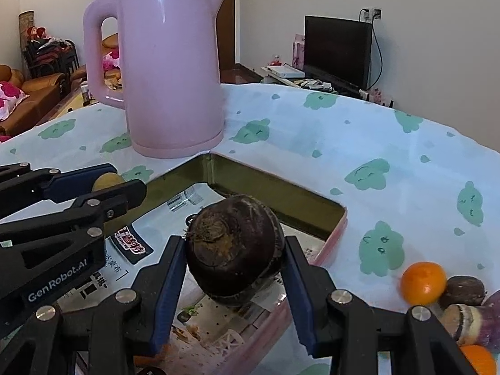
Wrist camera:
less depth (the orange at (424, 281) vs the dark brown fruit at (236, 238)):
dark brown fruit
the dark brown fruit at (236, 238) real width (millimetres):
42
line length the orange at (424, 281) to the dark brown fruit at (236, 238) (millimetres):
152
